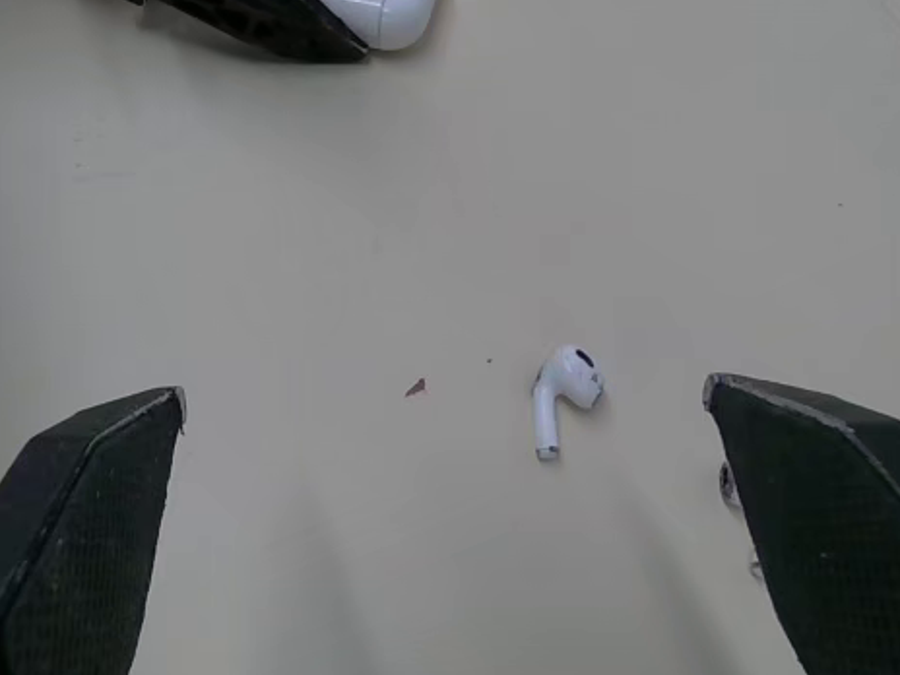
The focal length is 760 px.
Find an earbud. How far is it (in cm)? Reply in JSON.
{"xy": [565, 371], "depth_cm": 20.2}
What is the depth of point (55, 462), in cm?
7.3
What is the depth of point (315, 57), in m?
0.270
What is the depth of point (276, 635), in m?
0.173
